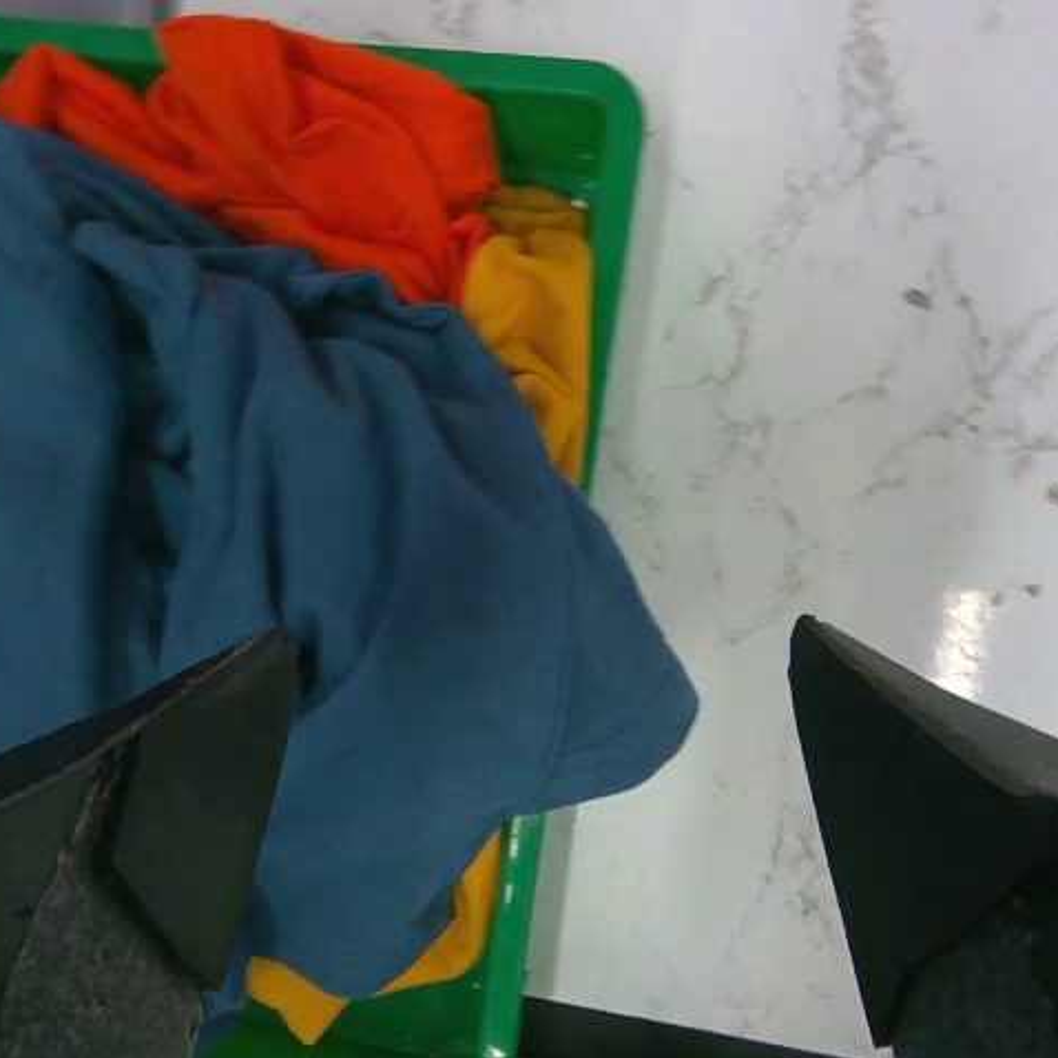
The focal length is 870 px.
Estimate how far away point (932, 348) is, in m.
0.305
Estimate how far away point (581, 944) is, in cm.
33.3
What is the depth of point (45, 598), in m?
0.207
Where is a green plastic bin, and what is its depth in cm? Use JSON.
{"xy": [567, 116], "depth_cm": 26.8}
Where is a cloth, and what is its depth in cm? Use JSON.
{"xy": [341, 153], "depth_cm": 24.9}
